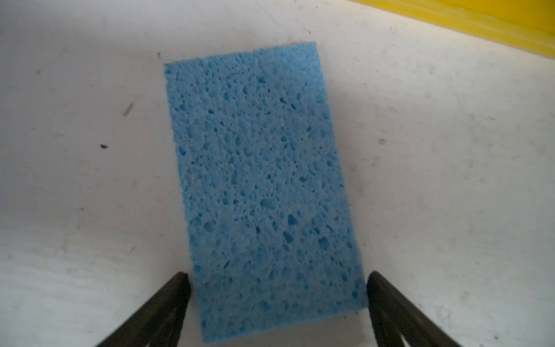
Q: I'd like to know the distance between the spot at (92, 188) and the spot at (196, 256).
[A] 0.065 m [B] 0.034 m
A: A
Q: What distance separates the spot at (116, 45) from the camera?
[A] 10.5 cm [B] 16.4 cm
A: A
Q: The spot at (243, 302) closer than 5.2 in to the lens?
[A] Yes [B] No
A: A
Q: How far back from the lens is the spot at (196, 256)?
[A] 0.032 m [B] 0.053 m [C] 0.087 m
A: C
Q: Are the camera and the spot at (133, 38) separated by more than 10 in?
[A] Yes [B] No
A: B
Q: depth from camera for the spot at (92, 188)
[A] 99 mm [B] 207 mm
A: A
